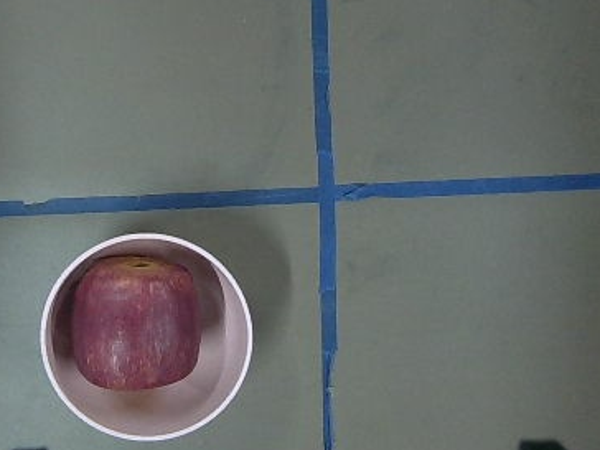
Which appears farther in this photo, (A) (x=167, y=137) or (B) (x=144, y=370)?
(A) (x=167, y=137)

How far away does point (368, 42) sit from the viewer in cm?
47.0

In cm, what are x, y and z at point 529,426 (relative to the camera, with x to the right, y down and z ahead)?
(14.7, 12.9, 51.8)

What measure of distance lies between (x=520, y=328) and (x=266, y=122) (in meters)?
0.208

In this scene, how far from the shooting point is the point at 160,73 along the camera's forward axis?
18.04 inches

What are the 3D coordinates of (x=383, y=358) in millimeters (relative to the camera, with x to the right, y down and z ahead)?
(52, 85, 501)

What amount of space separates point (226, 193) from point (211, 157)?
0.024 meters

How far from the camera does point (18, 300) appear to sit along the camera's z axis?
0.469m

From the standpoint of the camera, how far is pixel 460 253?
0.496m

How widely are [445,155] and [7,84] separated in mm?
274

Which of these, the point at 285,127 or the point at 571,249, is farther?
the point at 571,249

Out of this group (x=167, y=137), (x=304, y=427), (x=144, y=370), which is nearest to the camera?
(x=144, y=370)

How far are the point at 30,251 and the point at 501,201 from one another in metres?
0.296

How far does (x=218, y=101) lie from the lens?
46.5 cm

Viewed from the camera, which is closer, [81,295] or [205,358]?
[81,295]

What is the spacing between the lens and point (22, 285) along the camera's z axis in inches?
18.41

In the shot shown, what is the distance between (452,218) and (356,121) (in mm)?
86

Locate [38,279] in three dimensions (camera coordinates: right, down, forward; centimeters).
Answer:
(-16.3, 3.4, 46.8)

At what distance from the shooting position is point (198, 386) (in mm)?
474

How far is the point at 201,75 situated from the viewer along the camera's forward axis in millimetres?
461

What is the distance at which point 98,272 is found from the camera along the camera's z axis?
16.92 inches

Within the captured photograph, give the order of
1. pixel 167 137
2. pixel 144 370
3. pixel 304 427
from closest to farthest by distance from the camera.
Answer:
pixel 144 370, pixel 167 137, pixel 304 427

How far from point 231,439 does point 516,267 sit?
8.34 inches
